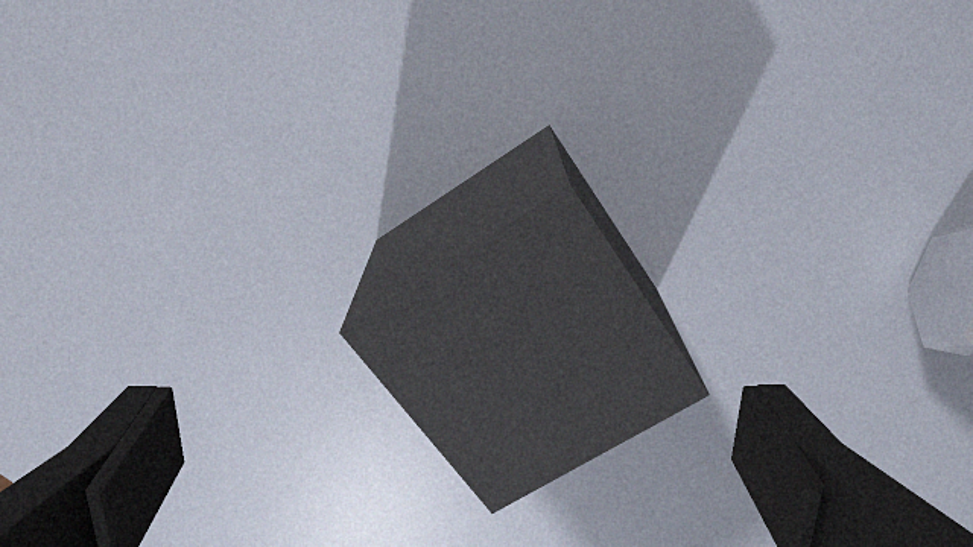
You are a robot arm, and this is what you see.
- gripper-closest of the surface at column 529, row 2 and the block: The block.
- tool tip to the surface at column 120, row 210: 13 cm.
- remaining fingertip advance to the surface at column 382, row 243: 8 cm.
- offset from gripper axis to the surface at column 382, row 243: Left 2 cm, up 0 cm.
